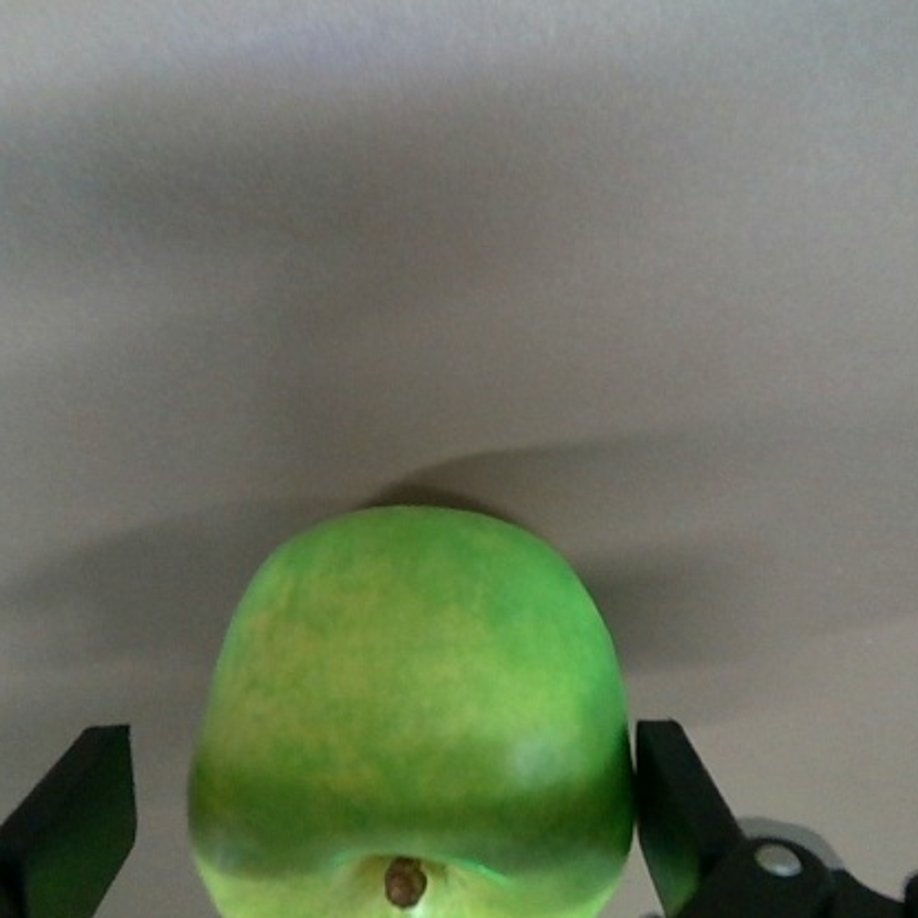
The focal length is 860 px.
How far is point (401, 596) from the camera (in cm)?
13.4
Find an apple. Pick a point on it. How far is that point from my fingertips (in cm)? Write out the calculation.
Where the fingertips would meet: pixel (384, 739), depth ≈ 16.4 cm
Apple: pixel (414, 766), depth ≈ 12.2 cm
Forward = object depth − fingertip depth = 12.2 − 16.4 = -4.2 cm
Right of the fingertips ≈ 0.7 cm
Down from the fingertips ≈ -1.1 cm
Distance = √(forward² + right² + down²) = √((-4.2)² + 0.7² + (-1.1)²) = 4.4 cm
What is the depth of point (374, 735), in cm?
12.3
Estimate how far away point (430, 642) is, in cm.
12.9
